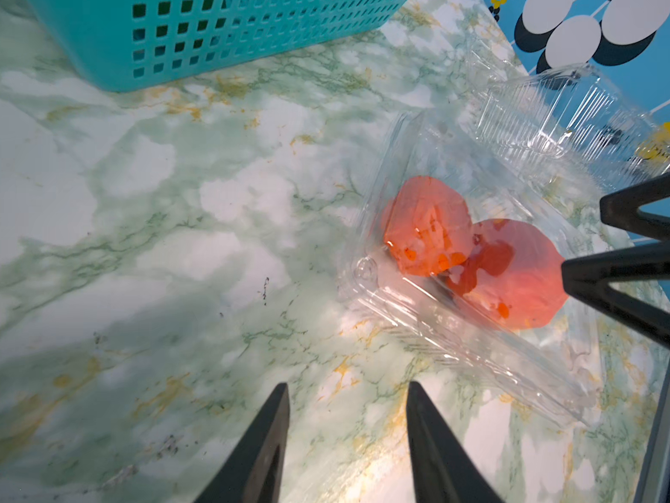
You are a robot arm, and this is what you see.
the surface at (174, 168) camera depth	6.7 inches.
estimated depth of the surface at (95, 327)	5.3 inches.
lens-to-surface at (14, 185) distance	5.4 inches.
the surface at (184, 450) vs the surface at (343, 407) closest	The surface at (184, 450).
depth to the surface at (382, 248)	8.6 inches.
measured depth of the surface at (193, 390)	5.6 inches.
